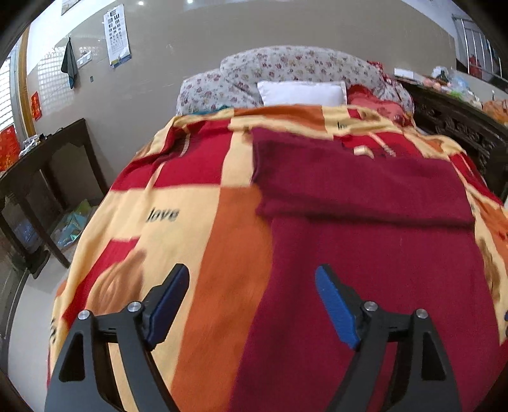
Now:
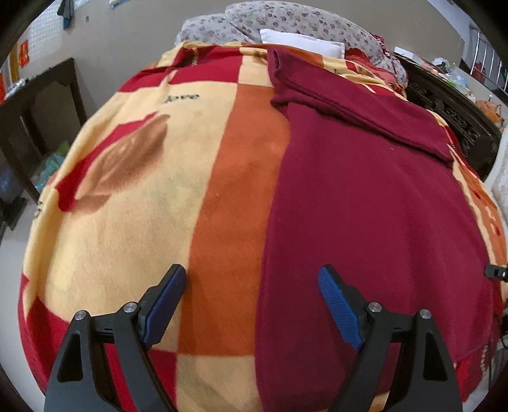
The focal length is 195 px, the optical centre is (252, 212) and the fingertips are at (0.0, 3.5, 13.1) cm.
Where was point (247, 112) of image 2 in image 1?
[226, 237]
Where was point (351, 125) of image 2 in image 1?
[349, 222]
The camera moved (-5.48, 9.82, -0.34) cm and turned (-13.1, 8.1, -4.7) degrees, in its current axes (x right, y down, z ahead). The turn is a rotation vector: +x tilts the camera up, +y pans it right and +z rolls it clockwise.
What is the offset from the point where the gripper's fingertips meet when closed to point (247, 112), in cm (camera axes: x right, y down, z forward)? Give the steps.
In image 1: (226, 237)
Lens distortion: too large to triangulate
Depth ≈ 21.8 cm
Right of the camera ≈ -0.6 cm
Down from the camera ≈ -12.4 cm
From the fingertips = (right, down, depth) - fingertips = (-0.6, -12.4, 21.8) - (0.0, 3.5, 13.1) = (-0.6, -15.9, 8.7) cm
Between the fingers? no
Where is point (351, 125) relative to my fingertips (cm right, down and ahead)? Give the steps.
In image 1: (349, 222)
Lens distortion: too large to triangulate
Depth ≈ 23.3 cm
Right of the camera ≈ 14.1 cm
Down from the camera ≈ -12.6 cm
From the fingertips = (right, down, depth) - fingertips = (14.1, -12.6, 23.3) - (0.0, 3.5, 13.1) = (14.1, -16.1, 10.2) cm
Between the fingers? no
